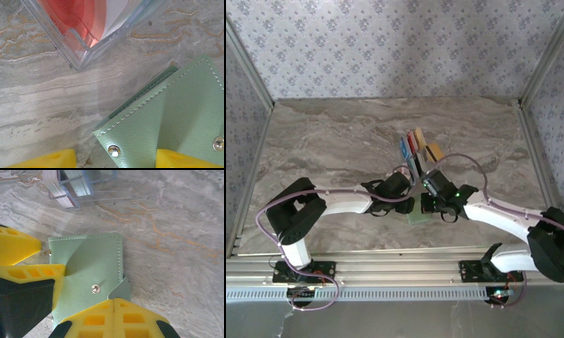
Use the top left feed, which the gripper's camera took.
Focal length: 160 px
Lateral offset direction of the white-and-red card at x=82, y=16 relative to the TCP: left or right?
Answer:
Left
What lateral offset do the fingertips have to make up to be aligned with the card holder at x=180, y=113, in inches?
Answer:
1.5 in to the right
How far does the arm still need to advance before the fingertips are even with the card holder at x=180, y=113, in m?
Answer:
About 0.011 m
